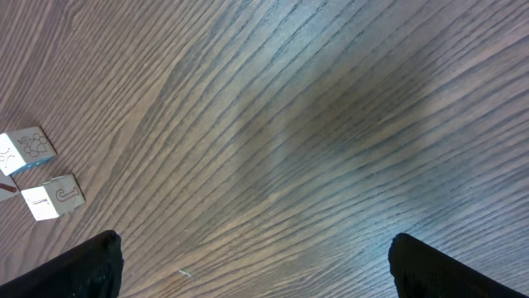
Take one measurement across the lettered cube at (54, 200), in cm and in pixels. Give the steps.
Real size ~ 3.1 cm
Edges: (47, 182), (60, 215)
Size in the image = sqrt((60 - 47)**2 + (215 - 182)**2) = 35 px
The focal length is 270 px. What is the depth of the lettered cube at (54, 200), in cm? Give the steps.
Depth = focal length * real size / size in the image = 270 * 3.1 / 35 = 23.9 cm
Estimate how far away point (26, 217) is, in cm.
29.3
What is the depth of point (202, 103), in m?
0.198
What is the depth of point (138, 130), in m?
0.219
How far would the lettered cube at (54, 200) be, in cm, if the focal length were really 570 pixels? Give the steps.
Depth = focal length * real size / size in the image = 570 * 3.1 / 35 = 50.5 cm
